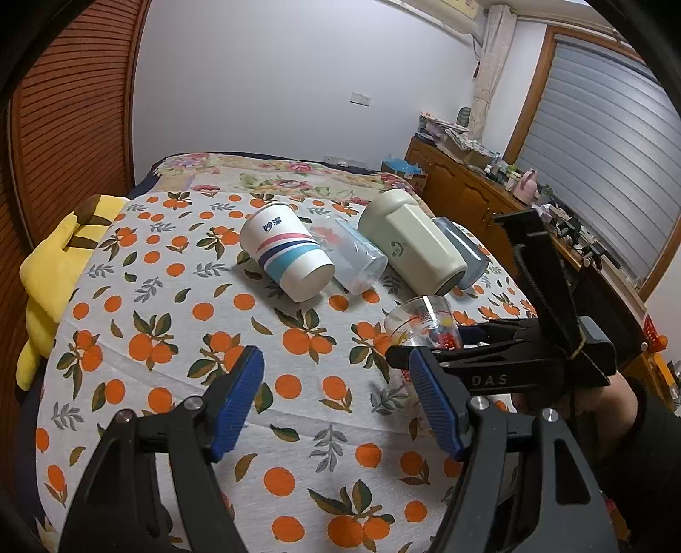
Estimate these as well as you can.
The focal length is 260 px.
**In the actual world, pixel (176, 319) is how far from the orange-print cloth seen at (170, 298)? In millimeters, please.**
About 27 mm, straight-line.

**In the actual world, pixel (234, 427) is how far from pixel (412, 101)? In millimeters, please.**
About 2562 mm, straight-line.

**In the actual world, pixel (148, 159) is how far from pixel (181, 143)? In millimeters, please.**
About 336 mm, straight-line.

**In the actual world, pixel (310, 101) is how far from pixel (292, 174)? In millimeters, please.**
About 1046 mm, straight-line.

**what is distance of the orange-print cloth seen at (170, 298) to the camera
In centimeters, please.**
Looks like 21.4 cm.

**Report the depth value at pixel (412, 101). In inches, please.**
73.8 in from the camera.

